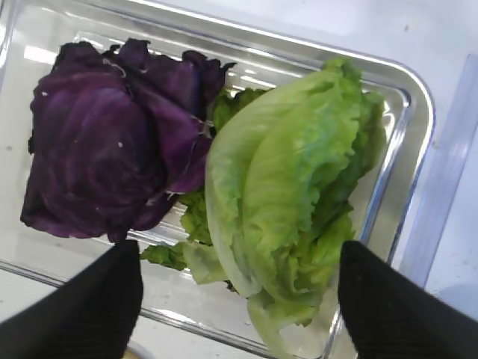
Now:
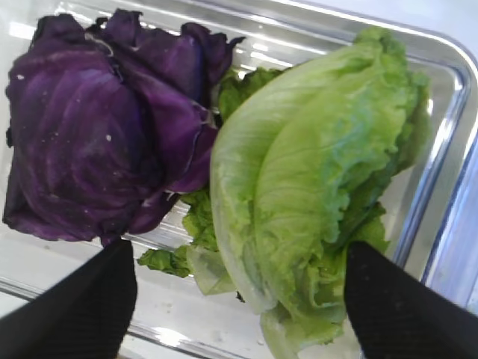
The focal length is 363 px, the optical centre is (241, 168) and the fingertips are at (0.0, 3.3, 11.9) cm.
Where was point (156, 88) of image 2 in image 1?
[161, 104]
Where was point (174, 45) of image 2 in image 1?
[176, 68]
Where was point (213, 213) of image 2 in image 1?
[207, 210]
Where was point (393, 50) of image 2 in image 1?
[350, 75]
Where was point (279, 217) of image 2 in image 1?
[263, 211]
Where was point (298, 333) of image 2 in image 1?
[279, 314]
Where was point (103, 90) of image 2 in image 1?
[116, 105]
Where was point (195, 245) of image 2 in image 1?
[191, 240]
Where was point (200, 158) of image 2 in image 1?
[197, 162]
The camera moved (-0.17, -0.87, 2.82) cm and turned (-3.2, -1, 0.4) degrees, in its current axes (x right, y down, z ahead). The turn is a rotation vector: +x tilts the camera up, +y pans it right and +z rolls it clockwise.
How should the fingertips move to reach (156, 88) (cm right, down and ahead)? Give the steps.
Same point in image 1: (161, 104)
Lens distortion: small
Corrected for the turn = (161, 104) rotated by (3.2, 1, -0.4) degrees = (166, 84)
Parallax in x = 166 - 156 = 10 px
Pixels from centre = 166 - 241 = -75 px
Depth = (focal length * move right - pixels from centre * move ahead) / parallax = (363 * (-0.17) - (-75) * 2.82) / 10 = (-61.71 - (-211.5)) / 10 = 149.79 / 10 = 15.0 cm
Right of the camera = (x - centre x) * depth / focal length = (156 - 241) * 15.0 / 363 = -3.5 cm
Down from the camera = (y - centre y) * depth / focal length = (88 - 168) * 15.0 / 363 = -3.3 cm
Offset = (right, down, depth) - fingertips = (-3.5, -3.3, 15.0) - (0.0, 3.3, 11.9) = (-3.5, -6.6, 3.1) cm
Between the fingers? no
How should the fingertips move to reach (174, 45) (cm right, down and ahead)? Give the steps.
Same point in image 1: (176, 68)
Lens distortion: small
Corrected for the turn = (176, 68) rotated by (3.2, 1, -0.4) degrees = (181, 47)
Parallax in x = 181 - 174 = 7 px, too small to triangulate
Estimated depth ~ 15.6 cm
Right of the camera = (x - centre x) * depth / focal length = (174 - 241) * 15.6 / 363 = -2.9 cm
Down from the camera = (y - centre y) * depth / focal length = (45 - 168) * 15.6 / 363 = -5.3 cm
Offset = (right, down, depth) - fingertips = (-2.9, -5.3, 15.6) - (0.0, 3.3, 11.9) = (-2.9, -8.6, 3.7) cm
Between the fingers? no
